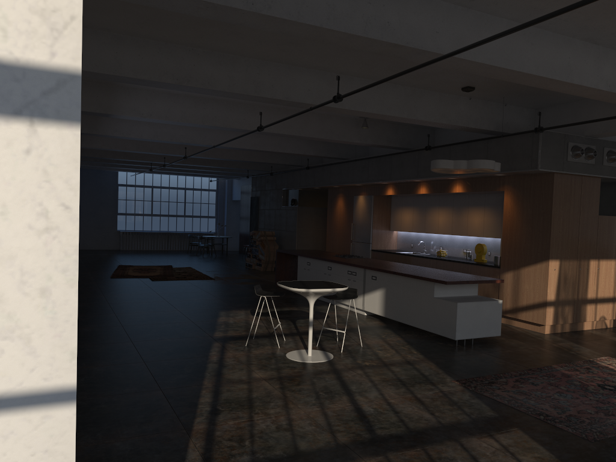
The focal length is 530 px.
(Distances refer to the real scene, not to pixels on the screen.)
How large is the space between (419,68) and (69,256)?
4611 millimetres

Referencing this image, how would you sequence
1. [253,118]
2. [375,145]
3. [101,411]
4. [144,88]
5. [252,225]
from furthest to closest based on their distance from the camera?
1. [252,225]
2. [375,145]
3. [253,118]
4. [144,88]
5. [101,411]

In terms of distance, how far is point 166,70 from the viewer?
6.78 meters

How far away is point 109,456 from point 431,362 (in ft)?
13.7

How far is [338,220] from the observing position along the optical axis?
15.3 metres

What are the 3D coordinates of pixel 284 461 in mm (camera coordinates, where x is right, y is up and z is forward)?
(-341, -1631, 3977)

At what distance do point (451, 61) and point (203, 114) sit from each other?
19.0 feet

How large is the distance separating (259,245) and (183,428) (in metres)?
13.2

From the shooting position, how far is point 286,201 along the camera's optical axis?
58.3 feet

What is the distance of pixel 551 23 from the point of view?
565 centimetres

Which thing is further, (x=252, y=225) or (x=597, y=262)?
(x=252, y=225)

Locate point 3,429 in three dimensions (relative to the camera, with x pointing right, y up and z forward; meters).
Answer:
(-0.70, -0.40, 1.14)

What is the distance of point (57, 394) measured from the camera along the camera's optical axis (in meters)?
1.19

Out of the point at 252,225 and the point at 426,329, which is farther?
the point at 252,225

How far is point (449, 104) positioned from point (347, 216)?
6.38 meters

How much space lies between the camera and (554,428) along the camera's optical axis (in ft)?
15.8

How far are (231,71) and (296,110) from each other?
368 centimetres

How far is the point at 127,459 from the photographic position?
391 centimetres

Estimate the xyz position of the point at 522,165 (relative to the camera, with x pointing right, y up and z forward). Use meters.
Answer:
(3.16, 1.27, 8.78)

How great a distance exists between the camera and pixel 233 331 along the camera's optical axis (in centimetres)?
828

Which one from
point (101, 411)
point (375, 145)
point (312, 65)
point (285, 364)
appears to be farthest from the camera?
point (375, 145)

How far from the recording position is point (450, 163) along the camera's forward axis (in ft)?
27.0

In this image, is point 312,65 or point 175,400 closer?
point 175,400
